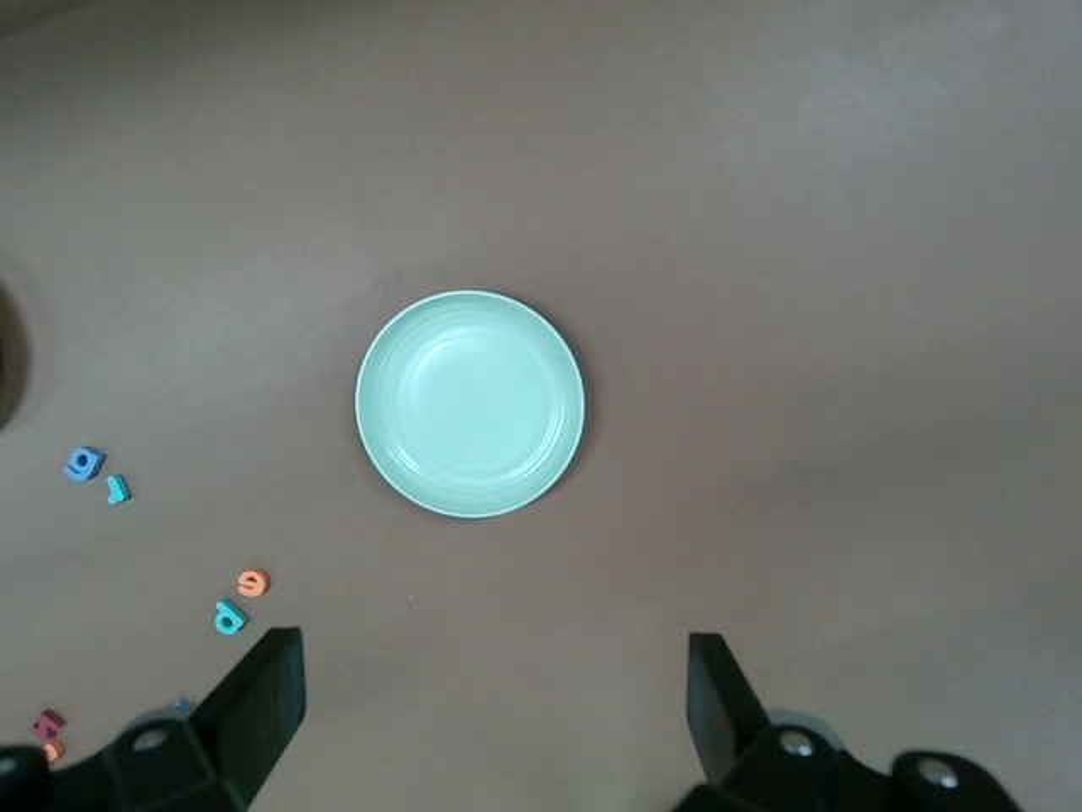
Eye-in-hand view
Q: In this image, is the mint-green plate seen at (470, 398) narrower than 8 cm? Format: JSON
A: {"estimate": false}
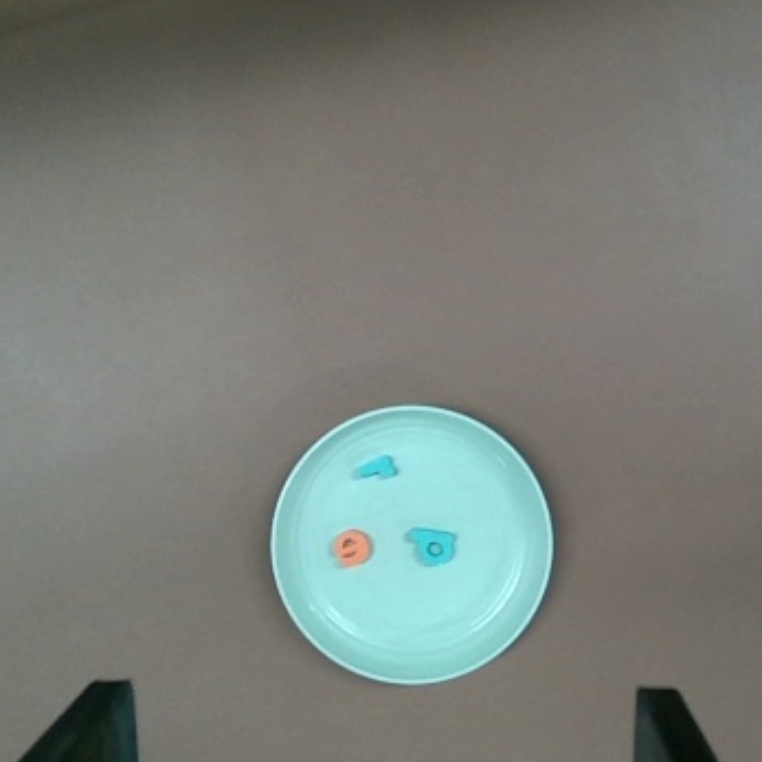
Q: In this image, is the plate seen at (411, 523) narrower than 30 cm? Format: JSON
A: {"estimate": true}
